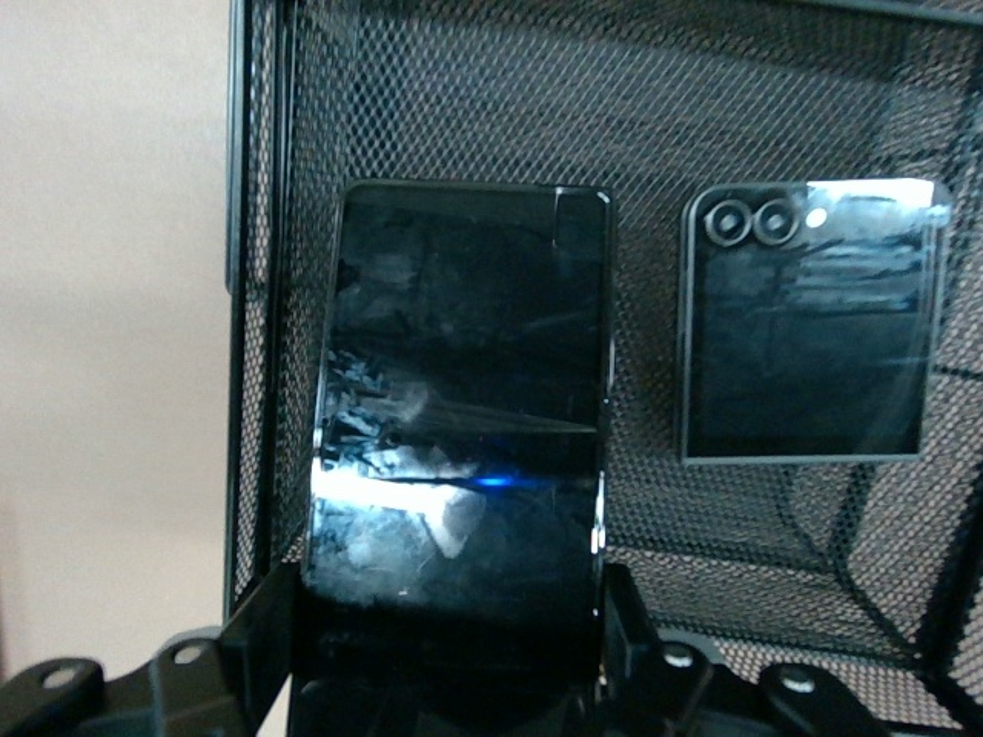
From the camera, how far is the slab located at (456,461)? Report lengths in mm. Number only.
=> 138
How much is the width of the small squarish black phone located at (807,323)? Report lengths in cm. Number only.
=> 7.3
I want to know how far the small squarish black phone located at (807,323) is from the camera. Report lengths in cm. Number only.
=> 17.0
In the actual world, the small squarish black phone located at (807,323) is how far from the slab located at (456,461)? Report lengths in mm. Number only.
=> 109
